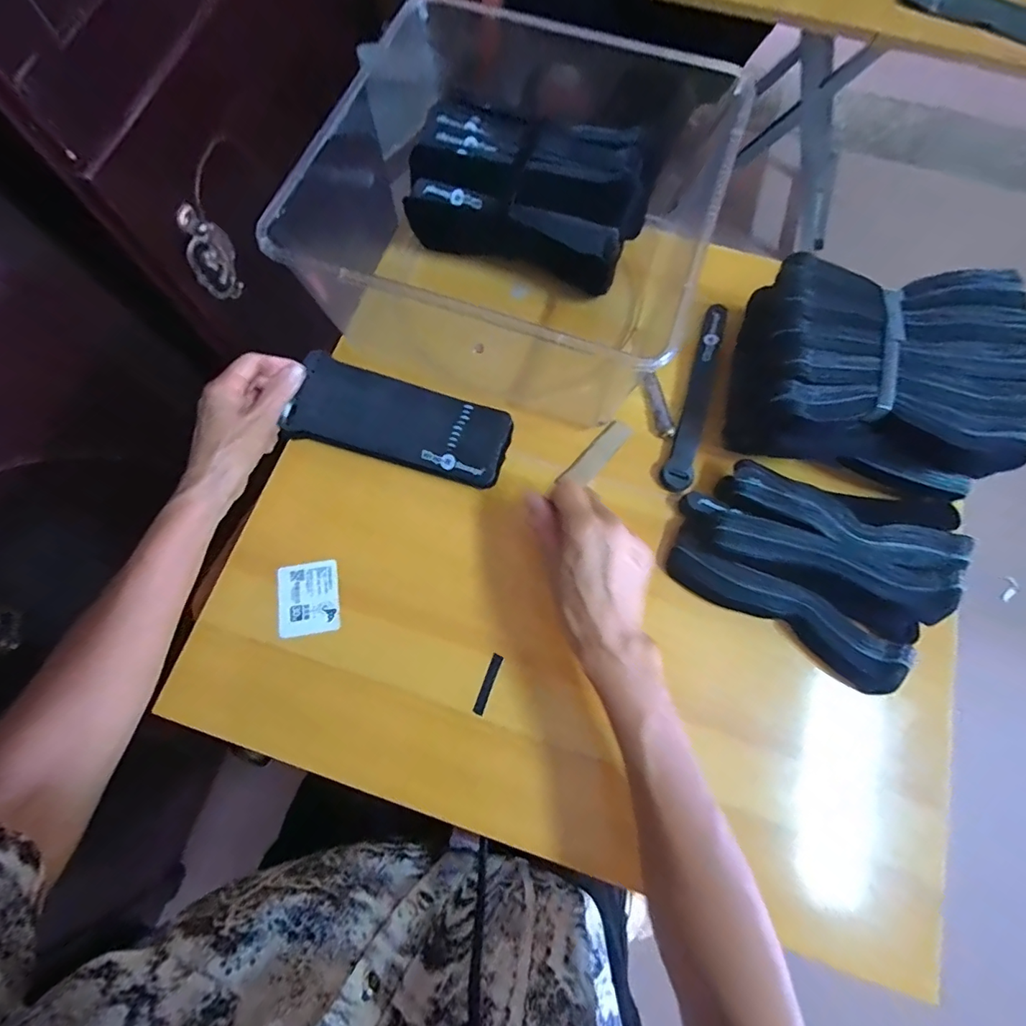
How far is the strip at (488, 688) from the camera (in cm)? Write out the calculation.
Opposite edges: (499, 654), (476, 715)
True span: about 5.2 cm
Apparent span = sqrt((499 - 476)^2 + (715 - 654)^2) = 65 px
Focal length: about 490 px
Depth = focal length * true span / apparent span = 490 * 5.2 / 65 = 39.2 cm
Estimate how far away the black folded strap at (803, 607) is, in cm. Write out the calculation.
Opposite edges: (669, 550), (905, 680)
True span: about 21.6 cm
Apparent span = sqrt((905 - 669)^2 + (680 - 550)^2) = 269 px
Depth = focal length * true span / apparent span = 490 * 21.6 / 269 = 39.3 cm
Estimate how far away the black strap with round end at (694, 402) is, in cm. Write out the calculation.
Opposite edges: (725, 308), (671, 493)
True span: about 18.2 cm
Apparent span = sqrt((725 - 671)^2 + (493 - 308)^2) = 193 px
Depth = focal length * true span / apparent span = 490 * 18.2 / 193 = 46.2 cm
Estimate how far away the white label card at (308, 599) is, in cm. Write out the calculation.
Opposite edges: (308, 562), (308, 636)
True span: about 6.2 cm
Apparent span = 636 - 562 = 74 px
Depth = focal length * true span / apparent span = 490 * 6.2 / 74 = 41.1 cm
